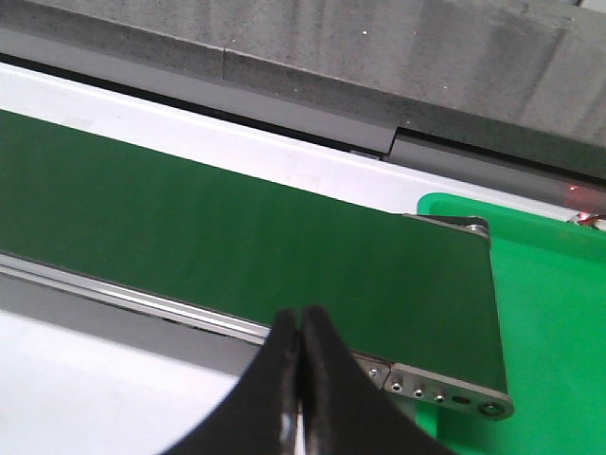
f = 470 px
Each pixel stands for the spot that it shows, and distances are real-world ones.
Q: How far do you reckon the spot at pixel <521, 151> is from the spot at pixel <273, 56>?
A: Around 31 centimeters.
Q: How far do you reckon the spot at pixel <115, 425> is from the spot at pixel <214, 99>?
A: Around 40 centimeters.
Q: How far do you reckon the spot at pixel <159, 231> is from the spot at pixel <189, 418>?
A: Around 13 centimeters.
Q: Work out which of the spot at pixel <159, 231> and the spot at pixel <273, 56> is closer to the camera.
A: The spot at pixel <159, 231>.
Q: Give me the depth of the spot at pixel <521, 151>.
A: Around 54 centimeters.
